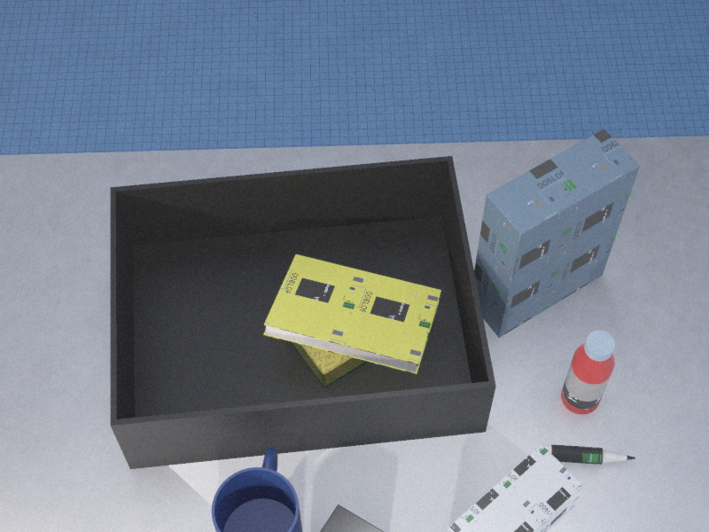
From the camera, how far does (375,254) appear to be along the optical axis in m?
1.442

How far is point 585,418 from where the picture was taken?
133.0 centimetres

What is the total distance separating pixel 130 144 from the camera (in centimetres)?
235.4

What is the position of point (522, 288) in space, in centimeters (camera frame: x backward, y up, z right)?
(-130.6, -2.5, 18.8)

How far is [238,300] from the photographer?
1.409 metres

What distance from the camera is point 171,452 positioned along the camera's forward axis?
127.4 cm

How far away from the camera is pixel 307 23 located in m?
2.521

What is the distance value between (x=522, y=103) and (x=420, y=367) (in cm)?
116.8

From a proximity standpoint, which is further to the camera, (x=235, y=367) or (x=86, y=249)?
(x=86, y=249)

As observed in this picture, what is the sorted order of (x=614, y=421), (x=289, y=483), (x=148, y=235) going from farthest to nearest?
1. (x=148, y=235)
2. (x=614, y=421)
3. (x=289, y=483)

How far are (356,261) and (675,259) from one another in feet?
1.288

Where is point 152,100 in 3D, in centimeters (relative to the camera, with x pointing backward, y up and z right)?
(-241.2, 34.1, -41.6)

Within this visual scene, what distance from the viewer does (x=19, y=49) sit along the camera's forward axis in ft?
8.160

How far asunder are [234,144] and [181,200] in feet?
3.240

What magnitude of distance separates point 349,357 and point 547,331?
0.244 meters

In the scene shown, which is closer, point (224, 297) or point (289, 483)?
point (289, 483)

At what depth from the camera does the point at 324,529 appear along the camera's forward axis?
1.201 metres
